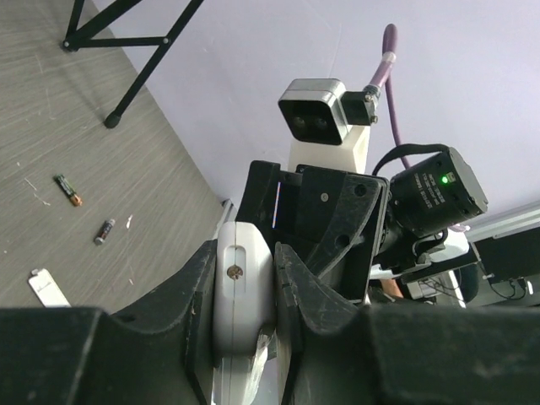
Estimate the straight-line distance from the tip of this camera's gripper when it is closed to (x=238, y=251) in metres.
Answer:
0.026

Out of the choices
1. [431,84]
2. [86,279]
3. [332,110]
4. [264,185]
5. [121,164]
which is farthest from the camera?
[431,84]

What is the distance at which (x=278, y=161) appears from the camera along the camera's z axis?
0.792 m

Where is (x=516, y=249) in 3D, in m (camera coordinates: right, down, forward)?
(0.593, 0.113, 0.903)

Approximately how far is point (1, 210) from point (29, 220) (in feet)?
0.099

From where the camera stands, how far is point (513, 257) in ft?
2.969

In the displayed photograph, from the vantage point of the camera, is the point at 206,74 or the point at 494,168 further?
the point at 494,168

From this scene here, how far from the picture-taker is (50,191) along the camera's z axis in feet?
1.334

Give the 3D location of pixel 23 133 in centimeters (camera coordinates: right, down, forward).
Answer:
(-28.4, -7.9, 40.2)

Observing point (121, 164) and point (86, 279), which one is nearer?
point (86, 279)

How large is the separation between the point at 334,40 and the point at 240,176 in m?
0.334

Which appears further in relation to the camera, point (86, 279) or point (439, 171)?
point (86, 279)

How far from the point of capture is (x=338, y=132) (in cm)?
24.1

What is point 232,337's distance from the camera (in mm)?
109

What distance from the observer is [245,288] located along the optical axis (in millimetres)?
115

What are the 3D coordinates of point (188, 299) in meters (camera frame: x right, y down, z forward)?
(-0.019, 0.023, 0.084)

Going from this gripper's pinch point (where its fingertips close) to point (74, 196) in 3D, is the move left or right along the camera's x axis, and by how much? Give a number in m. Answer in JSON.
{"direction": "left", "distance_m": 0.227}

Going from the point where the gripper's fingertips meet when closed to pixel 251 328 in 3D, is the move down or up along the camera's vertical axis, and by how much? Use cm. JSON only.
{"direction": "down", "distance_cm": 1.9}

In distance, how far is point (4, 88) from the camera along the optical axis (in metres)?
0.401

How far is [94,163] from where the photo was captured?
0.491 metres

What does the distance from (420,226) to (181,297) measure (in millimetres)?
248

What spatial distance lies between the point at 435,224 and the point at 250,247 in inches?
8.25

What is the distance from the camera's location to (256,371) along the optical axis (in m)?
0.116

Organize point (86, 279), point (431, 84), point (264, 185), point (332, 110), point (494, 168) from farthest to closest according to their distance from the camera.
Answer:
point (494, 168) > point (431, 84) > point (86, 279) > point (264, 185) > point (332, 110)

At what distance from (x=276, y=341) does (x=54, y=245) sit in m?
0.357

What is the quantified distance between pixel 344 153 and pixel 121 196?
0.377m

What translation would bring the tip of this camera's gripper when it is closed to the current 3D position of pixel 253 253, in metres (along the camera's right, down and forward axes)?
(0.006, -0.001, -0.026)
